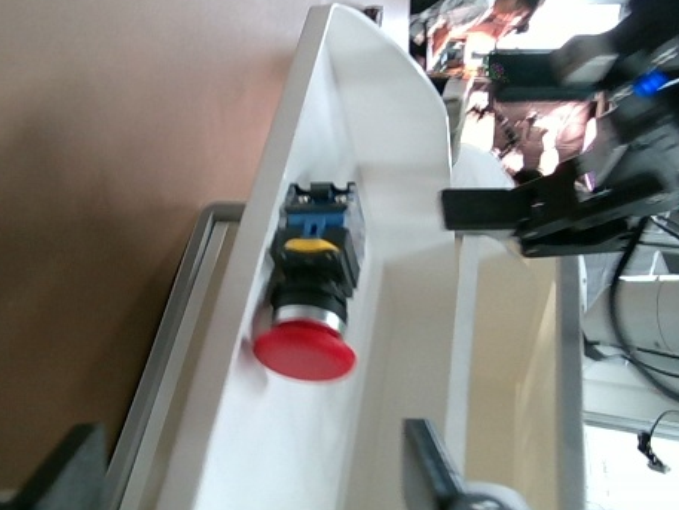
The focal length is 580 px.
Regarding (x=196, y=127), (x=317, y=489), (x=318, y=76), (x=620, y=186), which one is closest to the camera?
(x=318, y=76)

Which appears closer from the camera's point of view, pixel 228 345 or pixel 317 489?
pixel 228 345

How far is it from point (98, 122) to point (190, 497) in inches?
9.76

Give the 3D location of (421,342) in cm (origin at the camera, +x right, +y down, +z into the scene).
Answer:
(5.7, 6.2, 42.1)

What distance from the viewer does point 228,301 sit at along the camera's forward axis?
207 millimetres

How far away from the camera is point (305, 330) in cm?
21.4

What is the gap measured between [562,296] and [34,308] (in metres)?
0.326

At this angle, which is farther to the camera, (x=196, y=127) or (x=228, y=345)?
(x=196, y=127)

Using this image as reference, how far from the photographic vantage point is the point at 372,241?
43.5 cm

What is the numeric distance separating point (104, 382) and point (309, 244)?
22.6 cm

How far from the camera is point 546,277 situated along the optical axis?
1.449ft

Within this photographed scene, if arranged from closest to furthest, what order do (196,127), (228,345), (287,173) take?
(228,345) → (287,173) → (196,127)

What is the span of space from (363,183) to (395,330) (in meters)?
0.114

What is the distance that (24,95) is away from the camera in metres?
0.280

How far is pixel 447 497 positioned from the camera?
12.0cm

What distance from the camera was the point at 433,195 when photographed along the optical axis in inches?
16.03

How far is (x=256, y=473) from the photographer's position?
249 mm

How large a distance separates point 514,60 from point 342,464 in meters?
0.264

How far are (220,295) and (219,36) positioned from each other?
34.4 cm

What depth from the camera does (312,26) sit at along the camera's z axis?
0.271 m

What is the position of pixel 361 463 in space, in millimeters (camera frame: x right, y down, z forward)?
(14, 136, 388)

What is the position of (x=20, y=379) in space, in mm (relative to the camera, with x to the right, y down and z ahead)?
(-172, 68, 301)
